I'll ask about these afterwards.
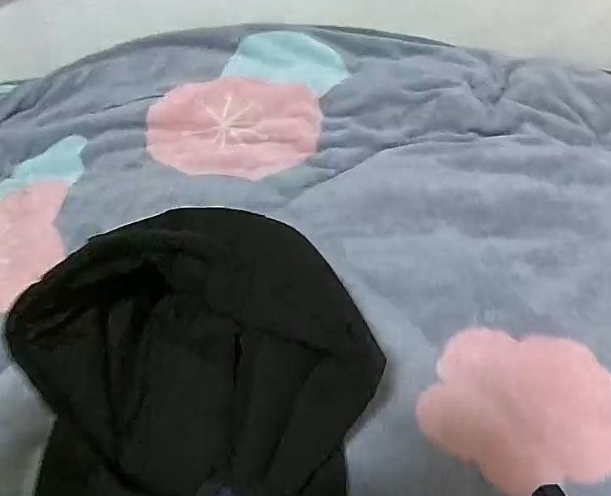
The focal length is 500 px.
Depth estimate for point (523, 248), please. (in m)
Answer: 0.401
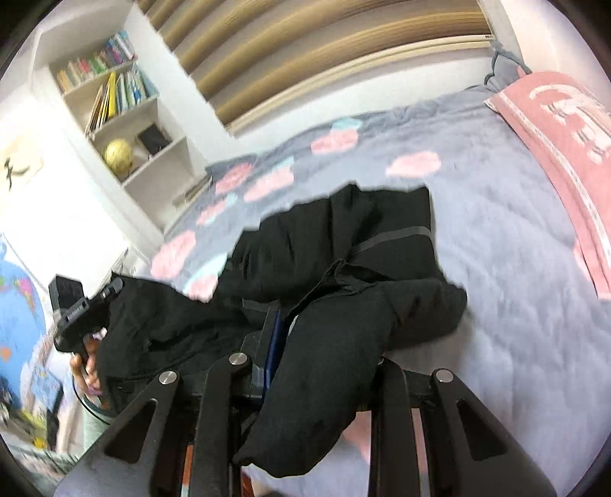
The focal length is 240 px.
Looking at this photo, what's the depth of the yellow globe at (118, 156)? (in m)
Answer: 0.847
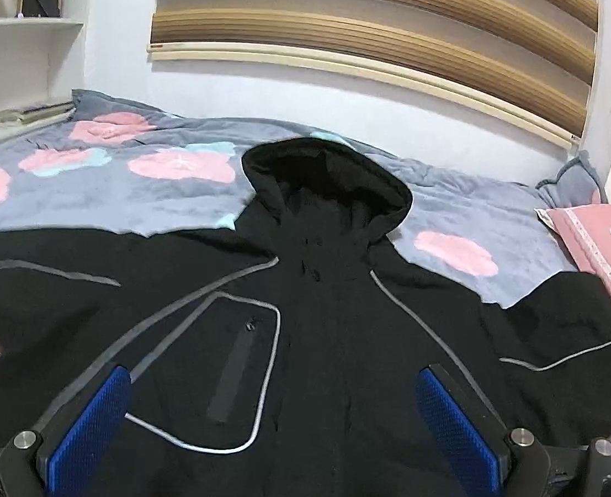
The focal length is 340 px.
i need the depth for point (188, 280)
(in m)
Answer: 0.337
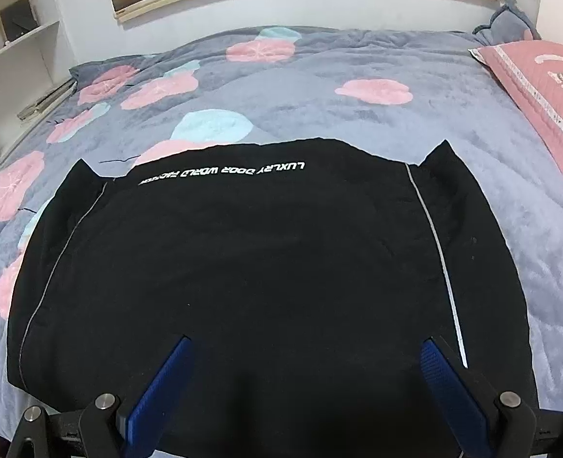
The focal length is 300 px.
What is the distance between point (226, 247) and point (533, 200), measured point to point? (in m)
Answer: 0.401
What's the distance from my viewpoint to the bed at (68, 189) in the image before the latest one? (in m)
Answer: 0.490
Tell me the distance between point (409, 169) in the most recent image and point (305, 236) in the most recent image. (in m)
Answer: 0.151
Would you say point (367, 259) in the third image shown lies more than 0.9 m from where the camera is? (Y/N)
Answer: N
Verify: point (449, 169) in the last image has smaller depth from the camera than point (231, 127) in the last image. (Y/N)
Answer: Y
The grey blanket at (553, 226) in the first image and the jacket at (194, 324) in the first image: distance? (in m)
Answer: 0.315
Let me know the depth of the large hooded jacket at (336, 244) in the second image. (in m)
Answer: 0.397
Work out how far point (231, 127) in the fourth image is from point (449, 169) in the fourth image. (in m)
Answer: 0.381
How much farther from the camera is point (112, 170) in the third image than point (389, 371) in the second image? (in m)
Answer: 0.515
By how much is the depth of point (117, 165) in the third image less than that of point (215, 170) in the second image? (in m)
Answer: 0.733
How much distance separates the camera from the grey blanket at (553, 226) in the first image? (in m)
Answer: 0.410
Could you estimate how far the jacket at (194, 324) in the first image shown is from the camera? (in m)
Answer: 0.364
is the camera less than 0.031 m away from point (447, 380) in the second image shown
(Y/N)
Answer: N
